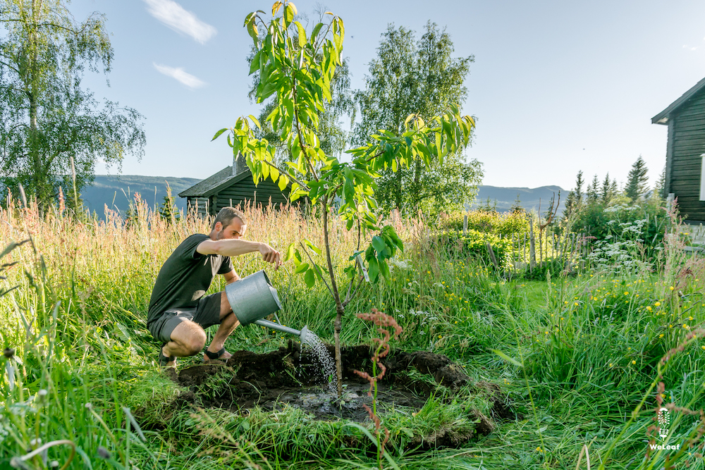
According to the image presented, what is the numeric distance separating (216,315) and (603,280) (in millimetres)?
3249

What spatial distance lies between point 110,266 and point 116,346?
1460mm

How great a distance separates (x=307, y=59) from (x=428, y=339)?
8.45ft

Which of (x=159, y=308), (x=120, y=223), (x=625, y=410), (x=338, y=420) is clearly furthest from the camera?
(x=120, y=223)

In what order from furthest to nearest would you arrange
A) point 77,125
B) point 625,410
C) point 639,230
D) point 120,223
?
1. point 77,125
2. point 639,230
3. point 120,223
4. point 625,410

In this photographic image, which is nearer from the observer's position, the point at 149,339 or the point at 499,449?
the point at 499,449

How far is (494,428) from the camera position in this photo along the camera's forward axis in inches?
85.7

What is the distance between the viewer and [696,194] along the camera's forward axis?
12141mm

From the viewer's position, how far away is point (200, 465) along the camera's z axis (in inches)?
67.9

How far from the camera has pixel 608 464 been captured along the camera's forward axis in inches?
73.4

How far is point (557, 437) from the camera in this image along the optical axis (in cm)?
212

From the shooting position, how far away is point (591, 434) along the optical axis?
82.8 inches

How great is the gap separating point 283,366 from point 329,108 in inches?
658

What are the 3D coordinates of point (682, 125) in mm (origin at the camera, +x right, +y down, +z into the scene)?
(10413, -3475, 12453)

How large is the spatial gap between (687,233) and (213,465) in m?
4.21

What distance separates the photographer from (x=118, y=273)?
13.2 feet

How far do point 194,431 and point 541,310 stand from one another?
2867 mm

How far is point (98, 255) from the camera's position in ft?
13.8

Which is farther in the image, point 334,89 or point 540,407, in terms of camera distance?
point 334,89

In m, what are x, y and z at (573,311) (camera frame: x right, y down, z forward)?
(1.80, 0.63, 3.21)

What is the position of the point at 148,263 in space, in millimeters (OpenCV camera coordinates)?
(-2182, 302, 4215)

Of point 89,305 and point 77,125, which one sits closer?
point 89,305

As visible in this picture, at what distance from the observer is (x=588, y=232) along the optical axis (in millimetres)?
9391
